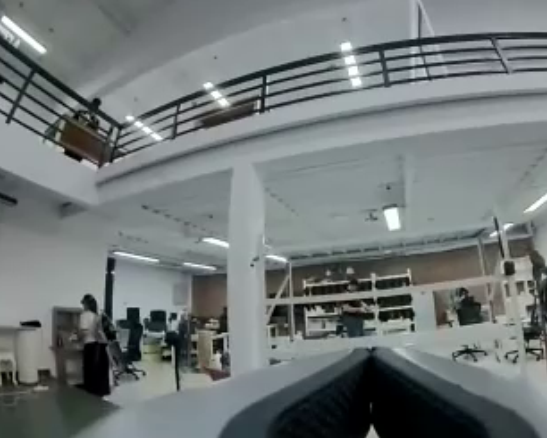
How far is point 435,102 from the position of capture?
1857mm

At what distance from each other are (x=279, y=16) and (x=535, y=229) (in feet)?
27.018

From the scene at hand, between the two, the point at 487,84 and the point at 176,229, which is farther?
the point at 176,229

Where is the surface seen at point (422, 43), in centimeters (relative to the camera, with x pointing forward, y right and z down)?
(227.3, 146.2, -193.6)

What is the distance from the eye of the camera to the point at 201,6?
4195mm

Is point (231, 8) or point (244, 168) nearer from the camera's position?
point (244, 168)

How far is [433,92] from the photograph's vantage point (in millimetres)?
1828

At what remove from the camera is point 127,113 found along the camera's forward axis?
720.6 centimetres

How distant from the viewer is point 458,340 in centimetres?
156.3

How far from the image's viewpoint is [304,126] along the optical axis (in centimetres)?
235.5

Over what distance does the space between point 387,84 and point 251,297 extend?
7.431ft

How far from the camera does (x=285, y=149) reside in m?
2.380

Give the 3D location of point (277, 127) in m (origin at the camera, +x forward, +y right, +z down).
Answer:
(2.419, 0.016, -0.818)

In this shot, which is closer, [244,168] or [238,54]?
[244,168]

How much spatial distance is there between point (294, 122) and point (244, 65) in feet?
14.367

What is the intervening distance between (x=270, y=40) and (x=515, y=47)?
180.34 inches

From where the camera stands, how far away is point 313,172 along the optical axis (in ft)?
10.645
